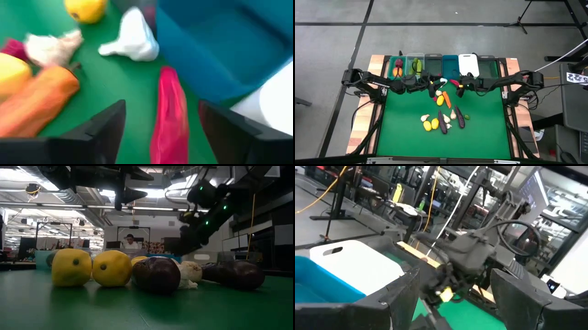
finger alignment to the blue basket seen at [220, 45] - 103 mm to the right, 27 mm up.
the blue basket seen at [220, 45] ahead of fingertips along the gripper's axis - 139 mm.
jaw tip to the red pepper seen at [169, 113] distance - 24 mm.
